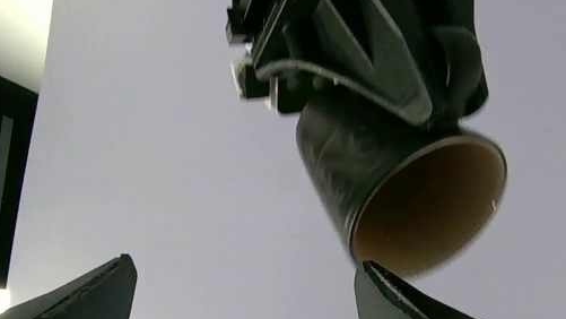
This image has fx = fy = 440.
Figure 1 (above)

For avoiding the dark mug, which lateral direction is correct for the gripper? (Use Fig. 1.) Left
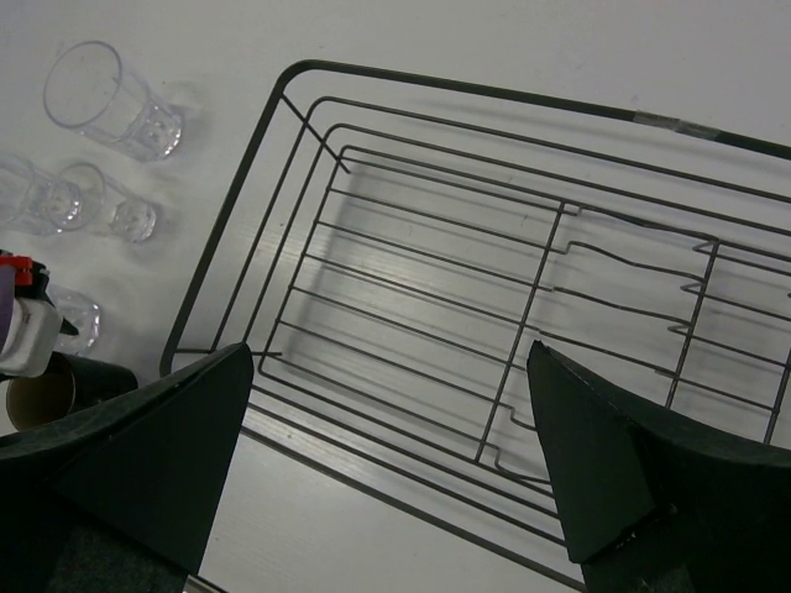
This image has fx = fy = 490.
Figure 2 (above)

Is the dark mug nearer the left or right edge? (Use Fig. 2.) Left
